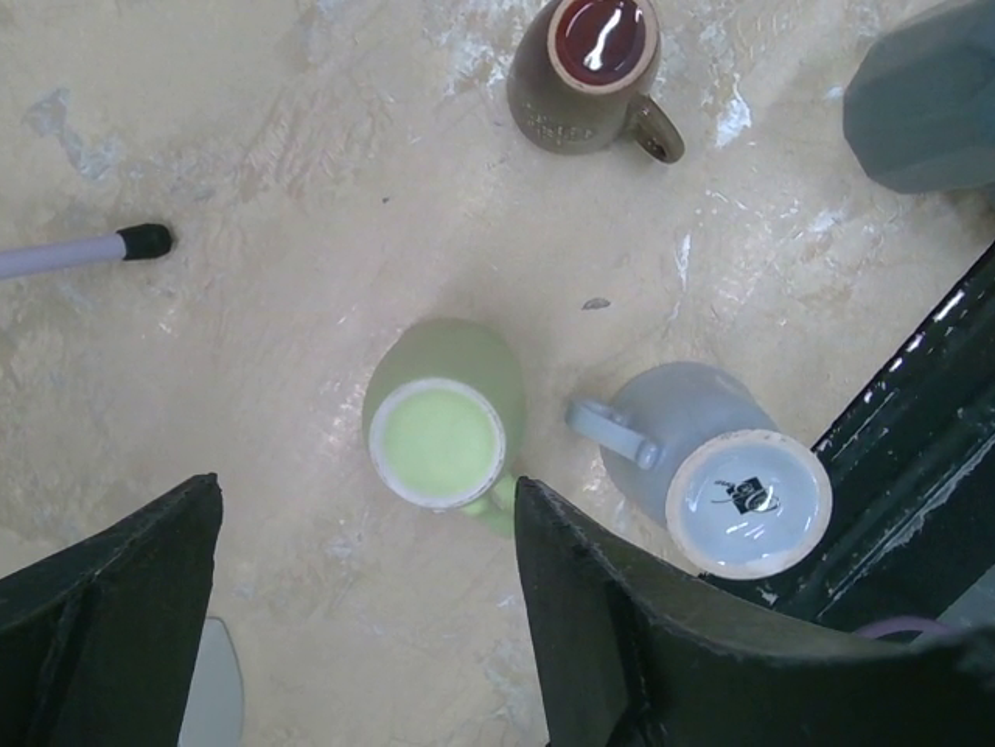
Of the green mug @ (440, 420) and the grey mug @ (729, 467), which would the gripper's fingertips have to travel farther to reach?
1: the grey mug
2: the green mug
1
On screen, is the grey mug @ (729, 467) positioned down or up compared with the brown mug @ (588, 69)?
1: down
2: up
1
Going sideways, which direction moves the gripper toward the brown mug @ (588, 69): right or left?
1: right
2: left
1
